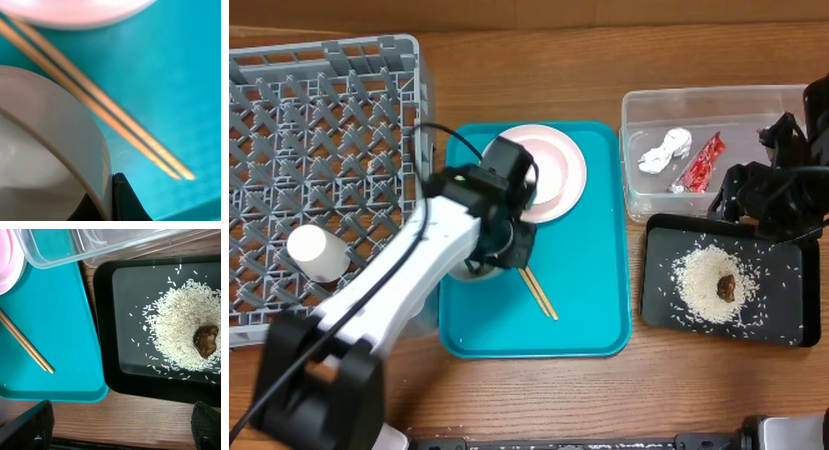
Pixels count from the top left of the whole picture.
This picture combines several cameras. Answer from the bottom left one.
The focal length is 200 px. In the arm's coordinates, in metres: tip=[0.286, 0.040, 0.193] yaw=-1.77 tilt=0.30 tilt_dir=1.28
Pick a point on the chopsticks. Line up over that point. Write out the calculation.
Chopsticks: at (19, 336)
Going straight down, the gripper lands at: (166, 309)
Error right in the picture ≈ -0.263 m
Error up in the picture ≈ -0.071 m
Picture right, in the arm's axes = (cos(yaw), sin(yaw)) = (cos(-1.77), sin(-1.77)) = (-0.198, -0.980)
Picture up, in the arm's axes = (-sin(yaw), cos(yaw)) = (0.980, -0.198)
Move = error right × picture right + error up × picture up = -0.263 × (-0.198, -0.980) + (-0.071) × (0.980, -0.198) = (-0.018, 0.272) m
New position = tip + move = (0.286, 0.040) + (-0.018, 0.272) = (0.268, 0.312) m
Length of the move = √((-0.018)² + 0.272²) = 0.273 m
Lined up already (within 0.02 m)? 0.273 ≥ 0.02, so no
